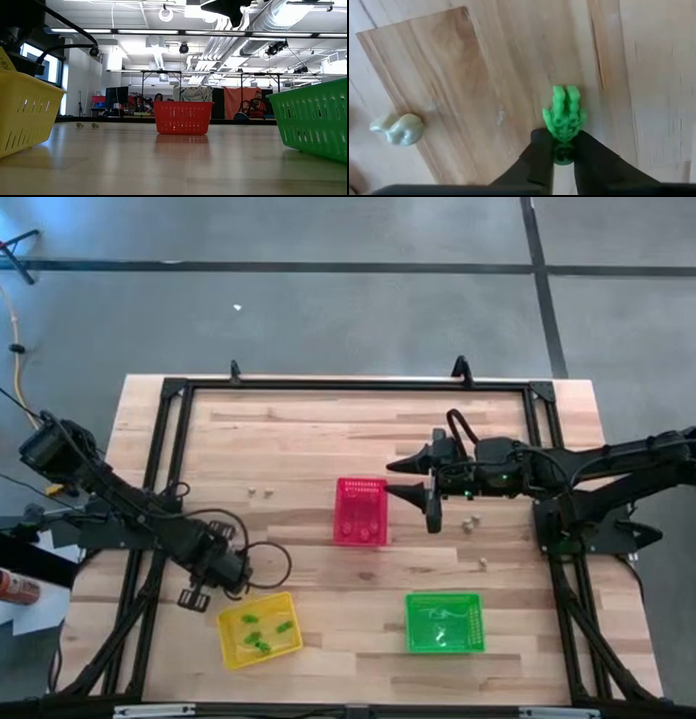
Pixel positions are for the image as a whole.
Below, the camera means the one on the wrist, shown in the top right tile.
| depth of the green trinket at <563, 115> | 9.8 centimeters |
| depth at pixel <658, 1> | 8.5 centimeters |
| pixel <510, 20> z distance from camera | 8.9 centimeters |
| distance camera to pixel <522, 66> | 9.6 centimeters |
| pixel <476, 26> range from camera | 9.0 centimeters |
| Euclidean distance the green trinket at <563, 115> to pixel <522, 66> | 2.7 centimeters |
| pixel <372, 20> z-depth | 9.0 centimeters |
